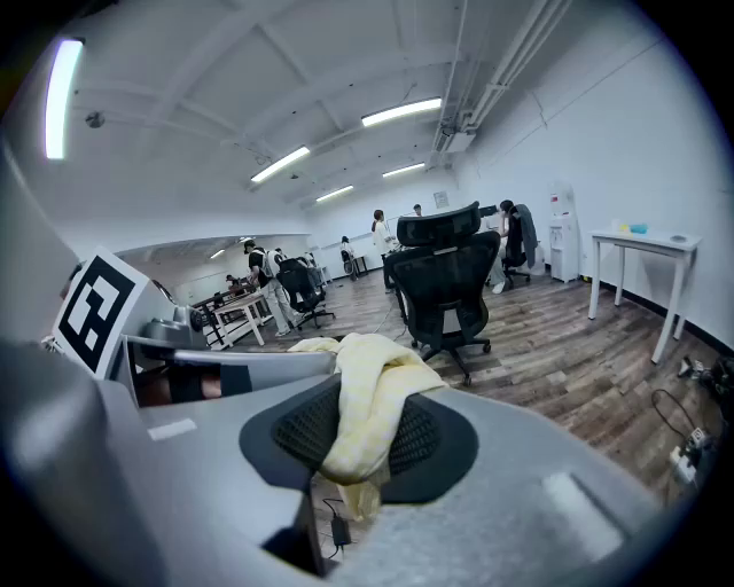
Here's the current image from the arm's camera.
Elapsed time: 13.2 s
If I'm looking through this camera, how far away is the spot at (477, 251)? Measure in m.
0.64 m

Quick one: depth of the spot at (405, 206)? Measure in m.
5.41 m

What is the depth value of the spot at (426, 311)? Measure in m.
0.93 m

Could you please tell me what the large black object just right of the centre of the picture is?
It is a black office chair with a headrest.

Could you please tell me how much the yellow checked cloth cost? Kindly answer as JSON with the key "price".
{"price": "can't tell from the photo"}

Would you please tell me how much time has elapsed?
The elapsed time is 13.2 s.

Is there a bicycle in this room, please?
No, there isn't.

I'm checking: the black chair at (450, 276) further than 0.6 m from the camera? Answer yes or no.
Yes

